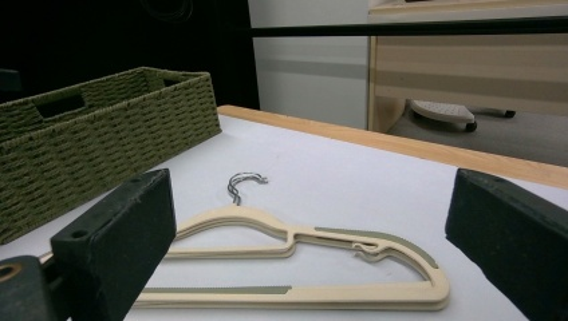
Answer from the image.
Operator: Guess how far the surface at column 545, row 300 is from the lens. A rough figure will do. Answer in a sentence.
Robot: From the viewpoint of this photo, the surface at column 545, row 300 is 6 centimetres away.
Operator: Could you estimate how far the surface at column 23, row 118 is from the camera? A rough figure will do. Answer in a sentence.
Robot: The depth of the surface at column 23, row 118 is 54 centimetres.
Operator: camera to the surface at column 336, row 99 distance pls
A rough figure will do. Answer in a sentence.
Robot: The picture puts the surface at column 336, row 99 at a depth of 162 centimetres.
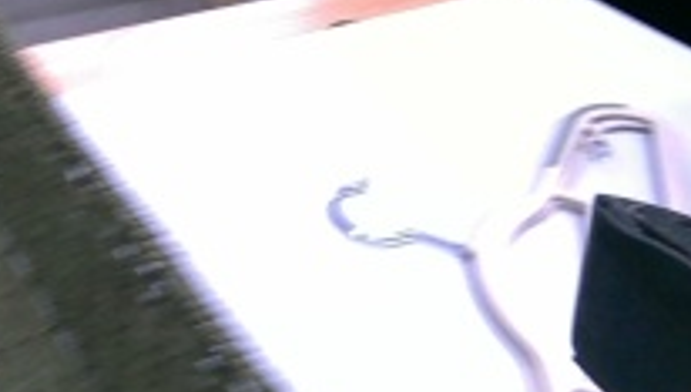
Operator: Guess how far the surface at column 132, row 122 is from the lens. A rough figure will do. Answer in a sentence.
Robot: From the viewpoint of this photo, the surface at column 132, row 122 is 45 centimetres away.
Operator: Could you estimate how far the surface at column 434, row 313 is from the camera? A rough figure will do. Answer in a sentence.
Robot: The depth of the surface at column 434, row 313 is 39 centimetres.
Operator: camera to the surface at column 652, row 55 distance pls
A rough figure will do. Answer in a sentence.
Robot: The picture puts the surface at column 652, row 55 at a depth of 69 centimetres.
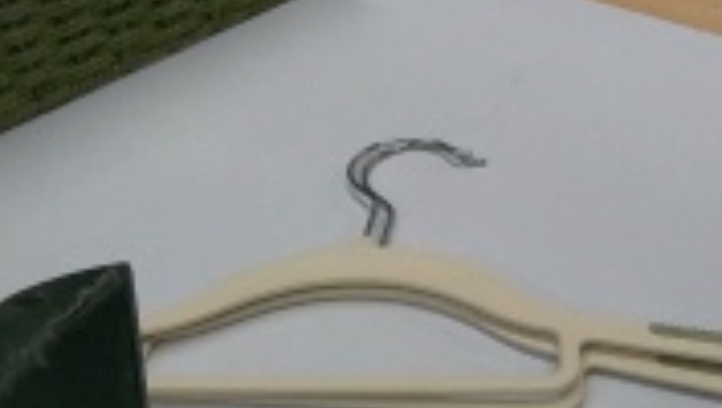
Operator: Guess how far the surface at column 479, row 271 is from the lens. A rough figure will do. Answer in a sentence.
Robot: From the viewpoint of this photo, the surface at column 479, row 271 is 32 centimetres away.
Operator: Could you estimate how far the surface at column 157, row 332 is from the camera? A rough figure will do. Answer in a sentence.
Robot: The depth of the surface at column 157, row 332 is 32 centimetres.
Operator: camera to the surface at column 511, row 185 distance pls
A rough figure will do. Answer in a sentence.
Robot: The picture puts the surface at column 511, row 185 at a depth of 37 centimetres.
